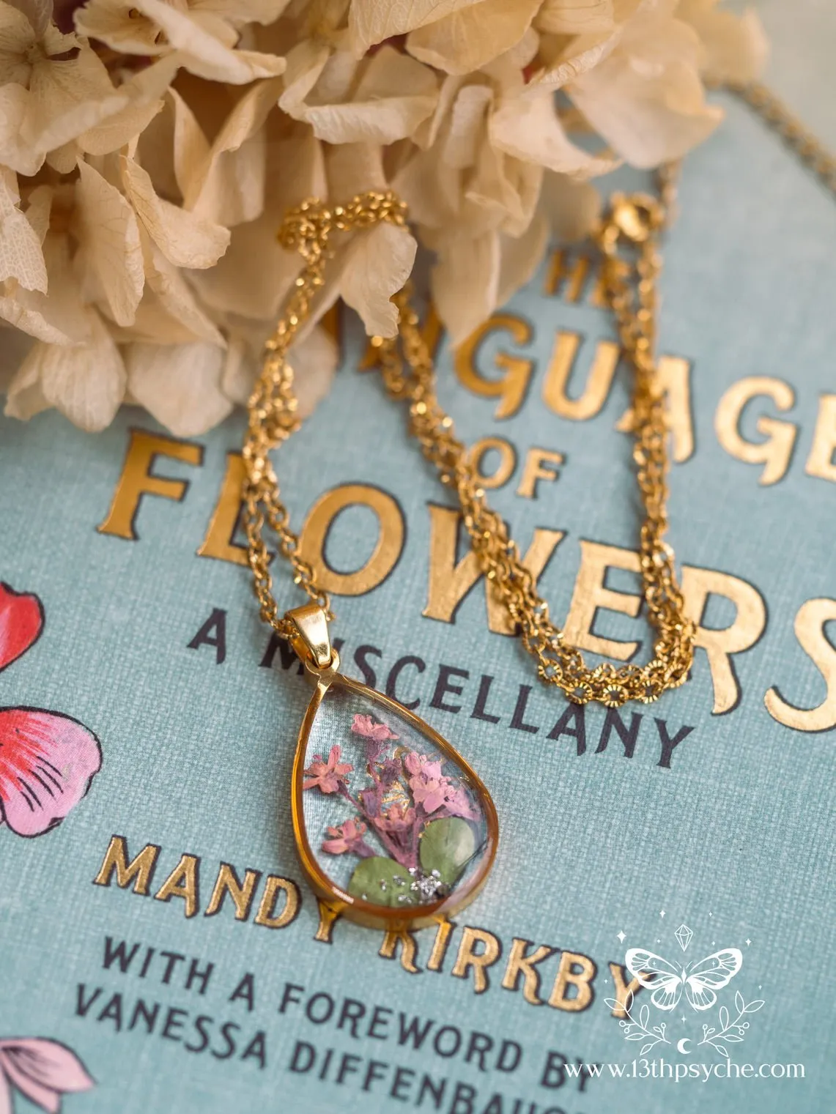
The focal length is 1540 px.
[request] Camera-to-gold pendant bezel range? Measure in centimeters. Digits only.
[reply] 17.2
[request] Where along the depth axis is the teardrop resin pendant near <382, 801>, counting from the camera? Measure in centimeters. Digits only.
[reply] 17.6
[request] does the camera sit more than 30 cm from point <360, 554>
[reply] No
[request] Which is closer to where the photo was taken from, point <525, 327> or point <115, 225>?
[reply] point <115, 225>
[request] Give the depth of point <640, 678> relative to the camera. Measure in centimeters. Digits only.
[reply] 18.6
